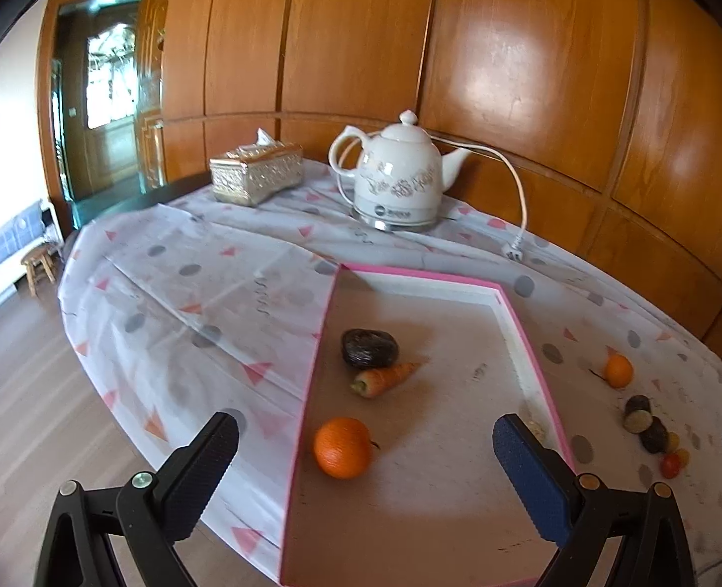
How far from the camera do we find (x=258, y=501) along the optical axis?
0.159 meters

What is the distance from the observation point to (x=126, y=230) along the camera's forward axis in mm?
442

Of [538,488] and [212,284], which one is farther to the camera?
[212,284]

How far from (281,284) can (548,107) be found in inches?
20.63

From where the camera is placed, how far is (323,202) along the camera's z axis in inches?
22.11

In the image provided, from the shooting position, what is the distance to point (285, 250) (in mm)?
393

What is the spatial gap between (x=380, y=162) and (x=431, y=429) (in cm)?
38.6

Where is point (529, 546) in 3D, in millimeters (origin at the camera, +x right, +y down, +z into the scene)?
(114, 164, 127)

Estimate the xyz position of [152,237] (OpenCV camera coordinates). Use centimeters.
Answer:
(-35.9, -10.7, 43.4)

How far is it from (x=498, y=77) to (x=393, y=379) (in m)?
0.538

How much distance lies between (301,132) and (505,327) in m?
0.658

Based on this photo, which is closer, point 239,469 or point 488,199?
point 239,469

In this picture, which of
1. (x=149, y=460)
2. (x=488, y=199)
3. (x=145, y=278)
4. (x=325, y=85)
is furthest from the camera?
(x=325, y=85)

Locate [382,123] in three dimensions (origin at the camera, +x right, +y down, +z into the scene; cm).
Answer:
(4.3, -36.1, 57.5)

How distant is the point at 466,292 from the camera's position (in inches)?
13.24

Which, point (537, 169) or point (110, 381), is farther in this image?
point (537, 169)

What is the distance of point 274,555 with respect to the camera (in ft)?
0.454

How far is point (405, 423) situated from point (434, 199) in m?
0.374

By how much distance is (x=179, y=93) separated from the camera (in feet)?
2.740

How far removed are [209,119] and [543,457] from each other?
113.4cm

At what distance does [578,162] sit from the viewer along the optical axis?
15.78 inches

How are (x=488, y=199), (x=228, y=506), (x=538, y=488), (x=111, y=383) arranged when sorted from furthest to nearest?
1. (x=488, y=199)
2. (x=111, y=383)
3. (x=228, y=506)
4. (x=538, y=488)

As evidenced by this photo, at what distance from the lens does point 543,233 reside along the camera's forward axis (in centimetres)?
49.9
